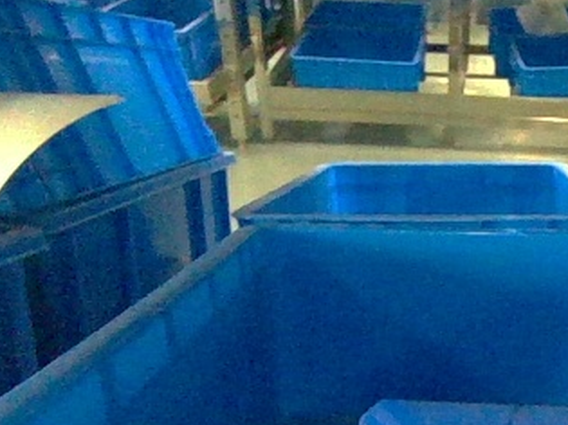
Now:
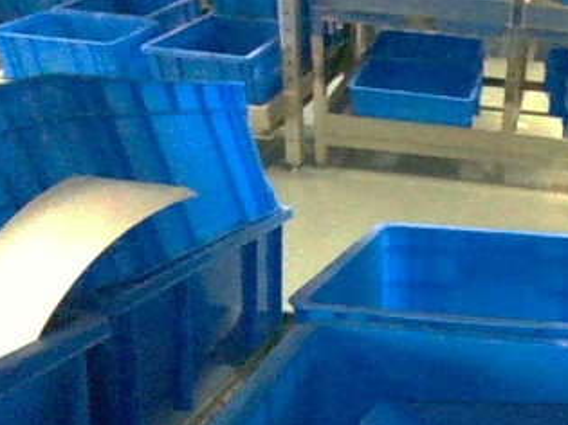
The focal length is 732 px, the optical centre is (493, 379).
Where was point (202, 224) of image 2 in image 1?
[141, 157]
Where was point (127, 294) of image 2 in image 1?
[63, 212]
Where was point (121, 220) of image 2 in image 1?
[47, 125]
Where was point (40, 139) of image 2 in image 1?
out of view
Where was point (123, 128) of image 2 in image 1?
[46, 54]
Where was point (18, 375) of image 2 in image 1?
out of view
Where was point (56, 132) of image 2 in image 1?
out of view
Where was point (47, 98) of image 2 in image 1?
out of view
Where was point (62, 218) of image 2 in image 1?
out of view
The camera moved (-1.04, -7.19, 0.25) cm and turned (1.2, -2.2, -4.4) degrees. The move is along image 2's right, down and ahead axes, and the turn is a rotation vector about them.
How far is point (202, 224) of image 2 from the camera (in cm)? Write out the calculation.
In image 1: (141, 157)
Lens distortion: small
With the camera's turn undone = (141, 157) rotated by (-1.2, 2.2, 4.4) degrees = (194, 153)
Disparity in y = 153 - 224 = -71 px
Pixels from centre = 153 - 379 = -226 px
Depth = (focal length * move down - pixels from centre * move ahead) / disparity = (732 * (-7.19) - (-226) * 0.25) / (-71) = (-5263.08 - (-56.5)) / (-71) = -5206.58 / (-71) = 73.3 cm
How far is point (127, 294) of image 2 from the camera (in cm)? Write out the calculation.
In image 1: (63, 212)
Lens distortion: small
With the camera's turn undone = (63, 212) rotated by (-1.2, 2.2, 4.4) degrees = (115, 201)
Disparity in y = 201 - 294 = -93 px
Pixels from centre = 201 - 379 = -178 px
Depth = (focal length * move down - pixels from centre * move ahead) / disparity = (732 * (-7.19) - (-178) * 0.25) / (-93) = (-5263.08 - (-44.5)) / (-93) = -5218.58 / (-93) = 56.1 cm
